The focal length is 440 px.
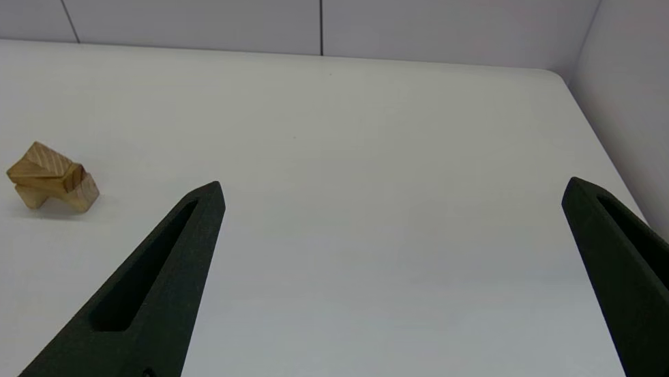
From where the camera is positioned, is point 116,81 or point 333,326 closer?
point 333,326

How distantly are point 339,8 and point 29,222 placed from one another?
47.2 centimetres

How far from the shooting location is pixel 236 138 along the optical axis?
0.541 meters

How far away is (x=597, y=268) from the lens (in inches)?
3.99

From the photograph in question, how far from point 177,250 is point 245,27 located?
646 millimetres

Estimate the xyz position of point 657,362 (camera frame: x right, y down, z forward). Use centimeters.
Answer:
(6.1, 3.3, 7.8)

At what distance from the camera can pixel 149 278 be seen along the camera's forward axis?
3.65 inches

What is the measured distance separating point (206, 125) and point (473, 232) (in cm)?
35.1

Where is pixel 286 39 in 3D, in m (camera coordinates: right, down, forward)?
(-0.073, -0.226, 0.688)

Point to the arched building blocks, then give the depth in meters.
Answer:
(65,197), 0.426 meters

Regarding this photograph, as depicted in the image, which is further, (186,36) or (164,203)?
(186,36)

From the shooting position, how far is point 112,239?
0.415 metres

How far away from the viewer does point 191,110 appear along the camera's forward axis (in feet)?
1.937

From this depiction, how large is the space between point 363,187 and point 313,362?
0.206m

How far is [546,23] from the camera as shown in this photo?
0.640 metres

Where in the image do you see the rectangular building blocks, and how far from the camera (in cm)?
[47,175], 41.8 cm

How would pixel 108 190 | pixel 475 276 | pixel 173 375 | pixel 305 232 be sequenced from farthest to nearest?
pixel 108 190 > pixel 305 232 > pixel 475 276 > pixel 173 375

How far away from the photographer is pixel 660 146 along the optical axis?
1.540 ft

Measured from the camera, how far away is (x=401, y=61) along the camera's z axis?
705 mm
